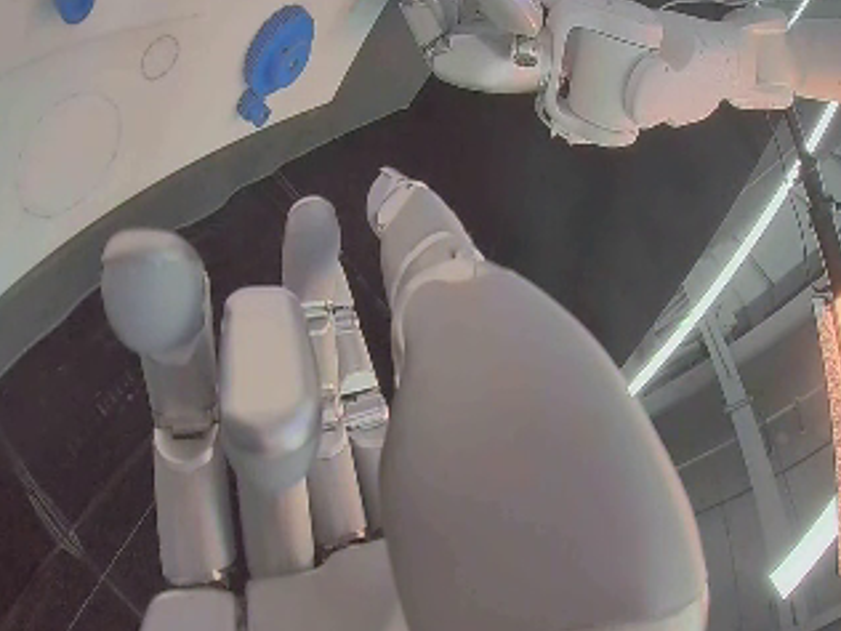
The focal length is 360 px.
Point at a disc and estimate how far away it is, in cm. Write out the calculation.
Location: (280, 46)
Opposite edges: (254, 94), (305, 10)
Span in pixels = sqrt((305 - 254)**2 + (94 - 10)**2) = 98 px
Actual span ~ 6.1 cm
Distance = focal length * actual span / span in pixels = 360 * 6.1 / 98 = 22.4 cm
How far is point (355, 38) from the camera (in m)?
0.327
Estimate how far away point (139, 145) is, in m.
0.165
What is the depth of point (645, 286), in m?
1.220
